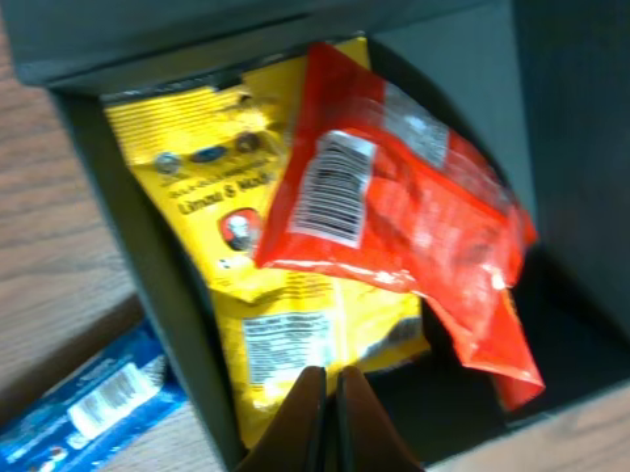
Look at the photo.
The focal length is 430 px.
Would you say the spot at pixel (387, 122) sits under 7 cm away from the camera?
no
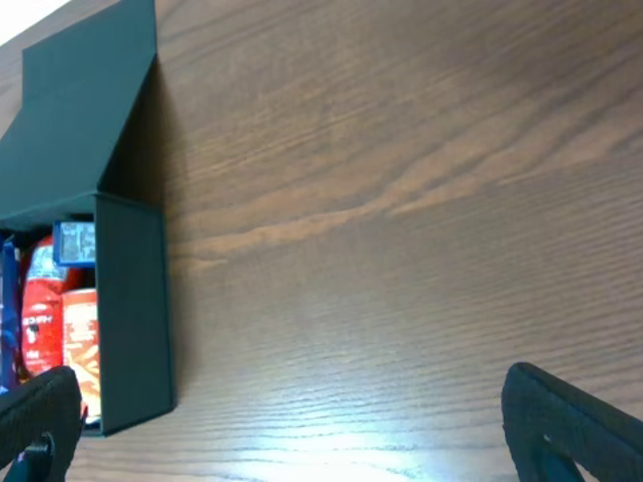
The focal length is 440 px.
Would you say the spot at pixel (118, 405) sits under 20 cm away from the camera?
no
